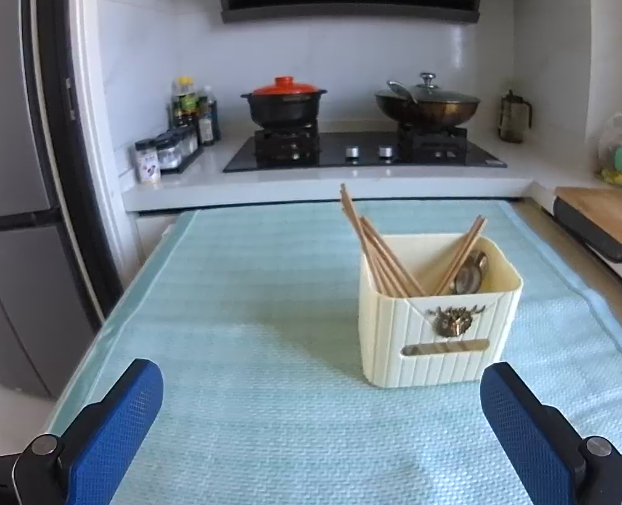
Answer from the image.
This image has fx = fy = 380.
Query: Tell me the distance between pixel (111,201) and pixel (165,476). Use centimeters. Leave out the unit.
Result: 69.8
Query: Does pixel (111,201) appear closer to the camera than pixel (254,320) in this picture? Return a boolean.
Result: False
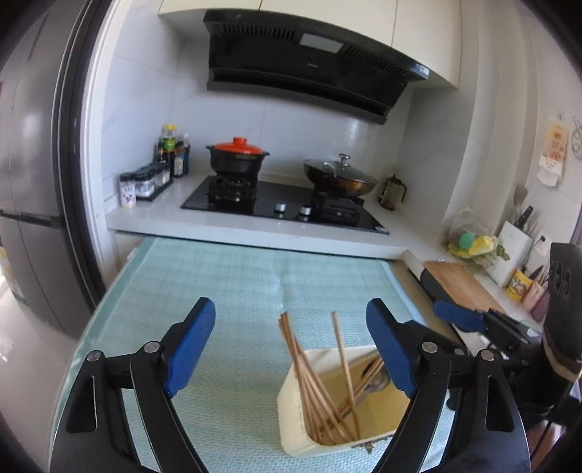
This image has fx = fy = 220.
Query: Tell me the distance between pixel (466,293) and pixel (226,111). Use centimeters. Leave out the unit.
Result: 120.9
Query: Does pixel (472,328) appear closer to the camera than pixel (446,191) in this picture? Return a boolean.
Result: True
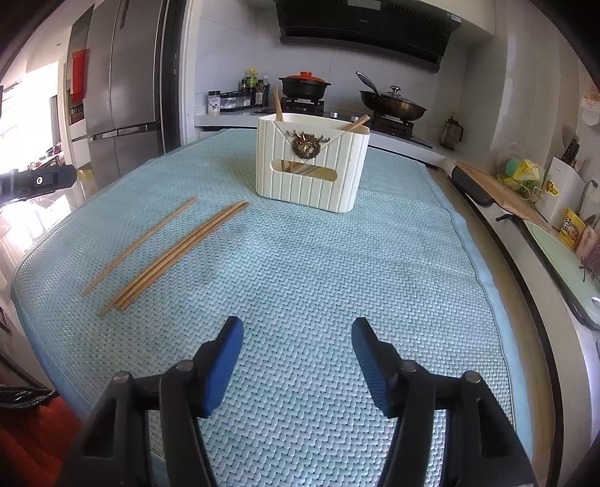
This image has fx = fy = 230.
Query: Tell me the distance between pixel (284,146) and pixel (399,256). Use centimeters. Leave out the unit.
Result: 21.4
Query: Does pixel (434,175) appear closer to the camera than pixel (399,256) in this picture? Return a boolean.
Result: False
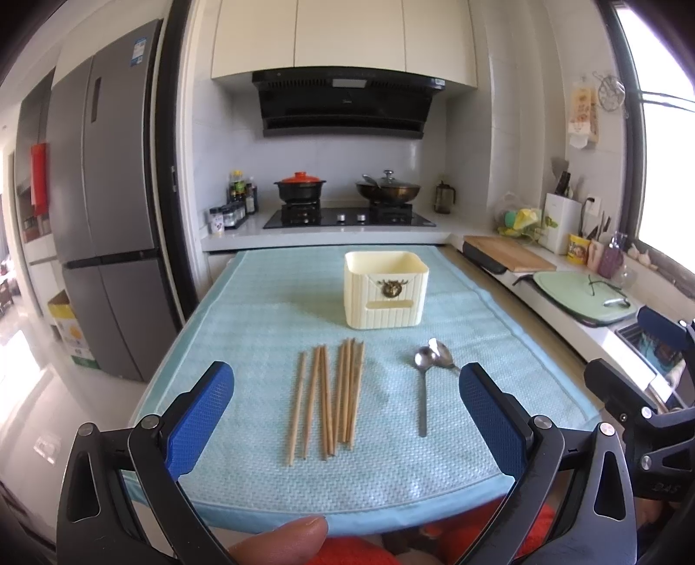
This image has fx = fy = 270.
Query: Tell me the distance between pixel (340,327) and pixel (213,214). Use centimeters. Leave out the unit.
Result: 76.4
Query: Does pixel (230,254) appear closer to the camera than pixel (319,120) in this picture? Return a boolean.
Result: True
